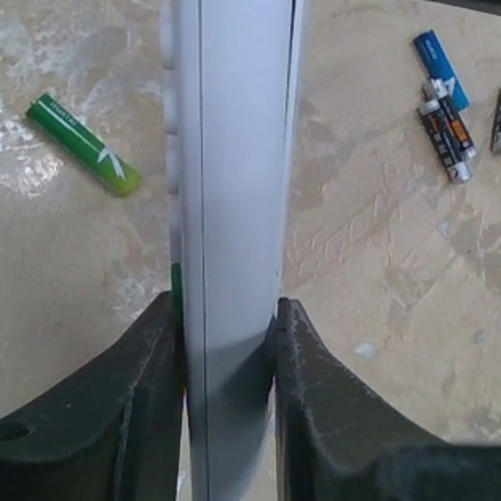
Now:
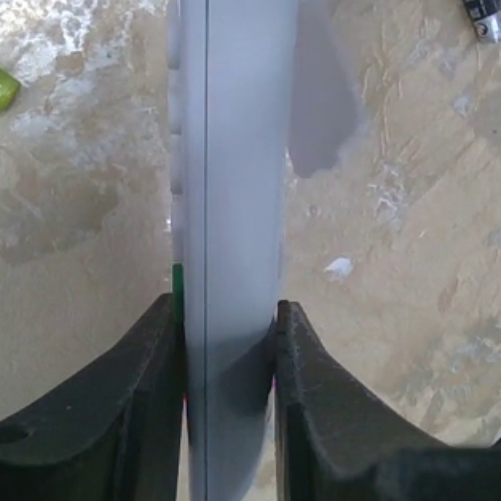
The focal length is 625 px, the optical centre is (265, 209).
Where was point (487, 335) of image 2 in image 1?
[483, 424]
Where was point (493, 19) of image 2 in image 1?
[462, 165]
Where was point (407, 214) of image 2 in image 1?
[412, 311]
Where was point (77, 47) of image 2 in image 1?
hidden
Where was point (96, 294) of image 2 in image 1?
hidden
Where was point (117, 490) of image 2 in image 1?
on the gripper
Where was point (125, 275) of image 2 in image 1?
hidden
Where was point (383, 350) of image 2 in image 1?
hidden
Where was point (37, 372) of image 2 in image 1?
hidden
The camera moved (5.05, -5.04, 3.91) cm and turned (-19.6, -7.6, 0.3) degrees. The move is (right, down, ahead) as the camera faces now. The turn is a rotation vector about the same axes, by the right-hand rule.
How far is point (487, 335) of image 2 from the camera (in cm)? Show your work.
In image 1: (483, 424)
Lens distortion: small
Without the rotation = (483, 424) rotated by (19.6, 7.6, -0.3) degrees = (567, 206)
Shift in y = 206 − 335 = -129 px
Pixels from centre = 206 − 209 = -3 px
Depth = (focal length × move down − pixels from centre × move ahead) / shift = (625 × (-5.04) − (-3) × 3.91) / (-129) = (-3150 − (-11.73)) / (-129) = -3138.27 / (-129) = 24.3 cm
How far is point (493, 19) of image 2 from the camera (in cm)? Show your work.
In image 1: (462, 165)
Lens distortion: small
Without the rotation = (462, 165) rotated by (19.6, 7.6, -0.3) degrees = (581, -76)
Shift in y = -76 − 19 = -95 px
Pixels from centre = -76 − 209 = -285 px
Depth = (focal length × move down − pixels from centre × move ahead) / shift = (625 × (-5.04) − (-285) × 3.91) / (-95) = (-3150 − (-1114.35)) / (-95) = -2035.65 / (-95) = 21.4 cm
